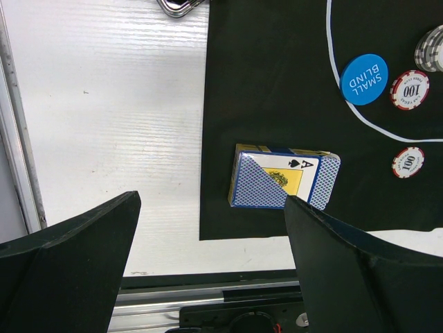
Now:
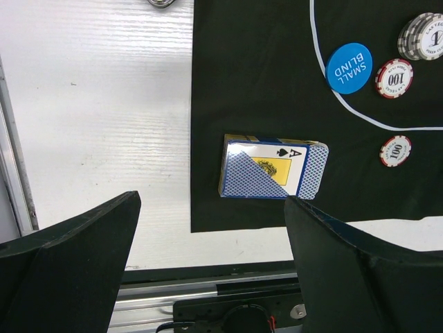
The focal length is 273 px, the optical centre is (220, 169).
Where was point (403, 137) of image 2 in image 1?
[416, 148]
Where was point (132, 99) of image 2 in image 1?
[144, 108]
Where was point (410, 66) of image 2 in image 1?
[426, 78]
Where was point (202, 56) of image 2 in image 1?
[216, 66]
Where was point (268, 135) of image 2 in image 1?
[280, 146]
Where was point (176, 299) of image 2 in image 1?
[183, 305]
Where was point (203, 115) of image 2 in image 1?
[215, 124]
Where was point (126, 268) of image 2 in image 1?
[132, 273]
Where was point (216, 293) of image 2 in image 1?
[222, 299]
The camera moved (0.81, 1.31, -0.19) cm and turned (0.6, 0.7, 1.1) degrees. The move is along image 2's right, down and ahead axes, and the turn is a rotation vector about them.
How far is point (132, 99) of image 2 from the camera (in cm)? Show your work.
In image 1: (144, 108)
Lens distortion: small
With the camera's turn undone = (144, 108) rotated by (-0.6, -0.7, -1.1) degrees = (139, 112)
Parallax in y = 112 - 99 = 13 px
Pixels from centre = 112 - 169 = -57 px
Depth = (focal length * move down - pixels from centre * move ahead) / parallax = (273 * 1.31 - (-57) * (-0.19)) / 13 = (357.63 - 10.83) / 13 = 346.8 / 13 = 26.7 cm
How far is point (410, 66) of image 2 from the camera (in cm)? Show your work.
In image 1: (426, 78)
Lens distortion: small
With the camera's turn undone = (426, 78) rotated by (-0.6, -0.7, -1.1) degrees = (418, 78)
Parallax in y = 78 - 66 = 12 px
Pixels from centre = 78 - 169 = -91 px
Depth = (focal length * move down - pixels from centre * move ahead) / parallax = (273 * 1.31 - (-91) * (-0.19)) / 12 = (357.63 - 17.29) / 12 = 340.34 / 12 = 28.4 cm
